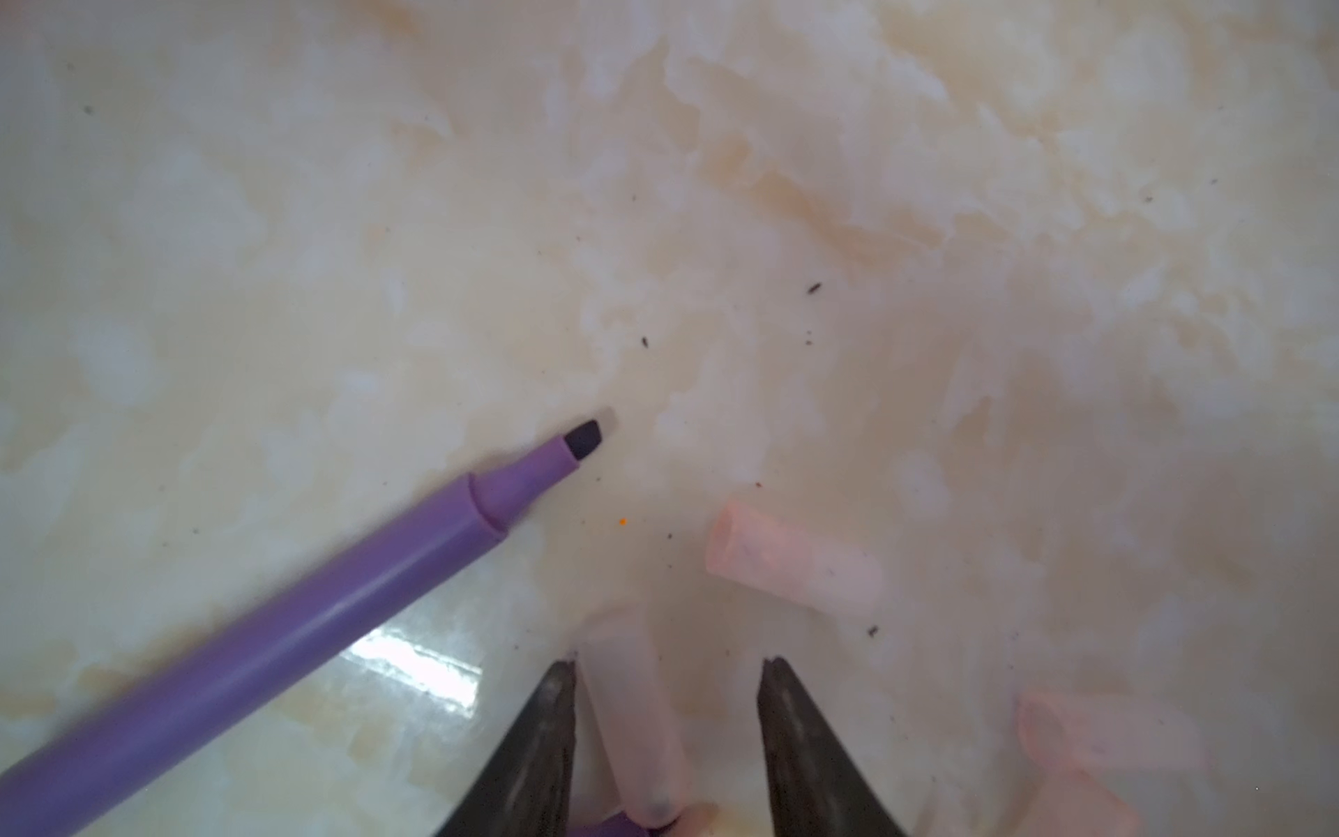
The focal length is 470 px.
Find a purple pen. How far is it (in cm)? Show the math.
Pixel: (123, 748)
Endpoints: (277, 596), (321, 663)
Size in the image = √((321 − 277)² + (663 − 596)²) = 80 px
Physical size ≈ 1.5 cm
Depth = focal length × physical size / size in the image = 470 × 1.5 / 80 = 8.8 cm
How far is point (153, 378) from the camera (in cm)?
9.3
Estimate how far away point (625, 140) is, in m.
0.106
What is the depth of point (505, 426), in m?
0.102
